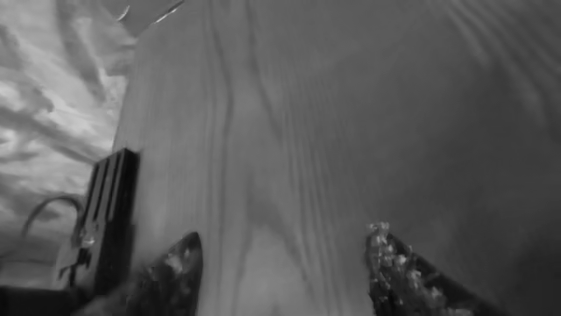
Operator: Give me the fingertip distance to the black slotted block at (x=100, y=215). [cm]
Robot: 30.7 cm
